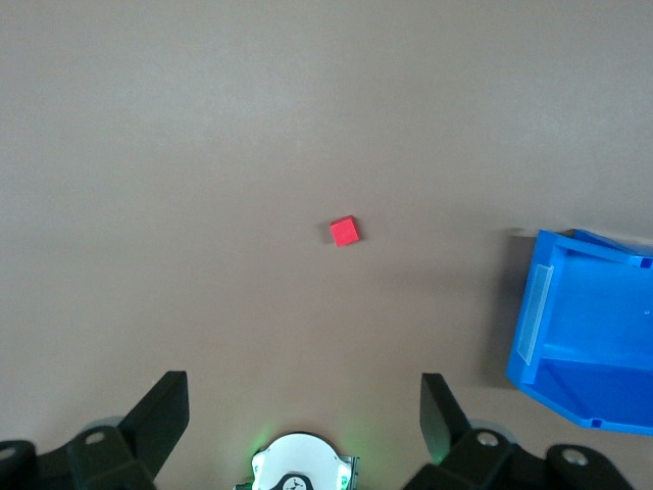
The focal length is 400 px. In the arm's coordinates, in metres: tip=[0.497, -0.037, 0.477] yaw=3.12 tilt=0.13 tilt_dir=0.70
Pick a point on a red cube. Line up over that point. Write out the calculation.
Red cube: at (345, 232)
Spot straight below the gripper: (351, 239)
Gap right in the picture ~ -0.009 m
Gap up in the picture ~ 0.011 m
Picture right, in the arm's axes = (cos(yaw), sin(yaw)) = (cos(3.12), sin(3.12)) = (-1.000, 0.022)
Picture up, in the arm's axes = (-sin(yaw), cos(yaw)) = (-0.022, -1.000)
Move = gap right * picture right + gap up * picture up = -0.009 * (-1.000, 0.022) + 0.011 * (-0.022, -1.000) = (0.009, -0.011) m
Goal = tip + move = (0.497, -0.037) + (0.009, -0.011) = (0.506, -0.048) m
Length of the move = sqrt(0.009**2 + (-0.011)**2) = 0.014 m
Lined up already (within 0.02 m)? 0.014 < 0.02, so yes
